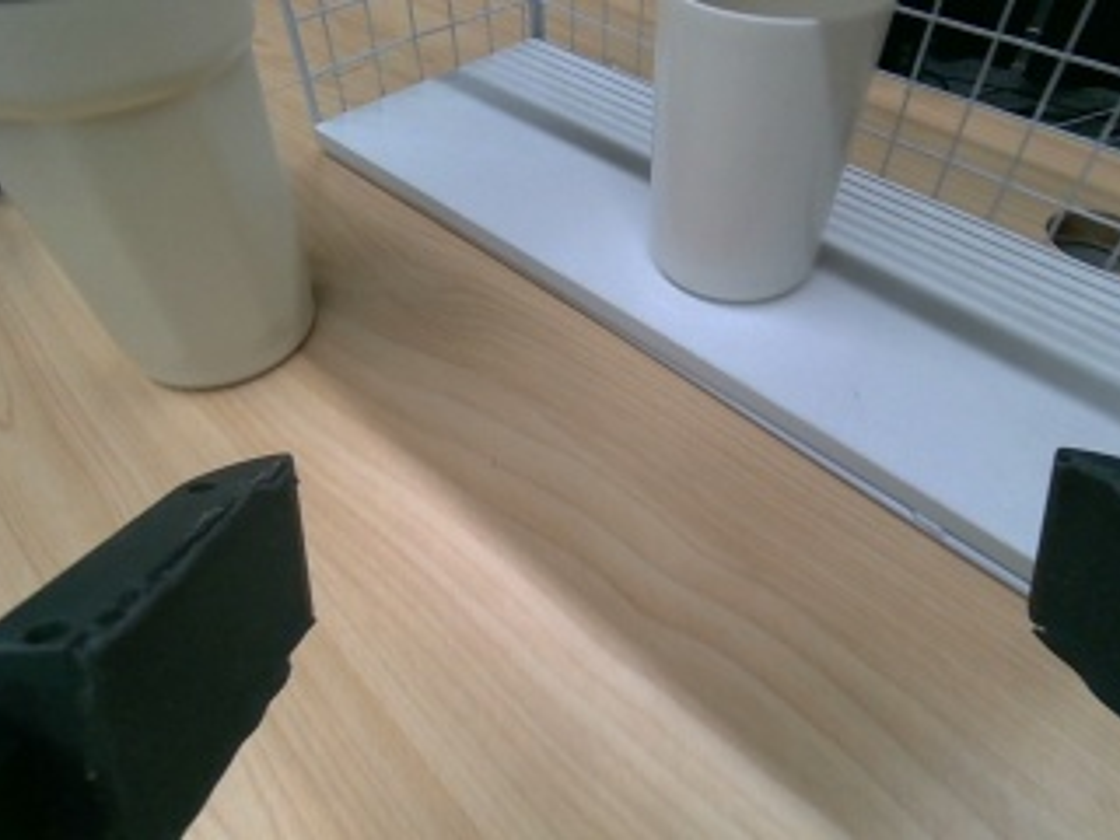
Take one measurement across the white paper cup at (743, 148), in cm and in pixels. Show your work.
True size: about 6.1 cm
Edges: (656, 146), (845, 151)
Size in pixels = sqrt((845 - 656)^2 + (151 - 146)^2) = 189 px
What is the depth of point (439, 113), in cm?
38.2
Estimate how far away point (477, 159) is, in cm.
35.1
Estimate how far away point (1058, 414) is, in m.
0.249
